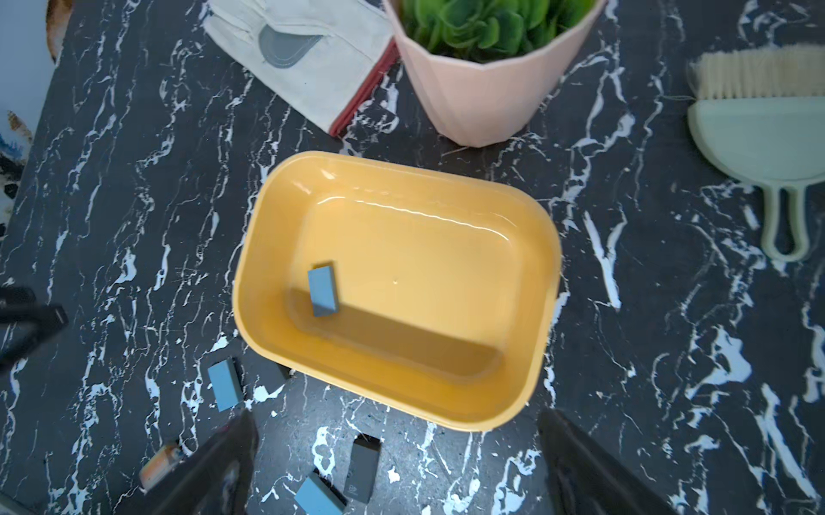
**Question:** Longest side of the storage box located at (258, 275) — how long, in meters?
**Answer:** About 0.24m

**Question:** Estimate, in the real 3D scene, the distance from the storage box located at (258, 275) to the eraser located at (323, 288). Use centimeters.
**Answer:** About 6cm

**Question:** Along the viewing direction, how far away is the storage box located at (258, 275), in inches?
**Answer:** About 10in

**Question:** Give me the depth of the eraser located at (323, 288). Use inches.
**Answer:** About 11in

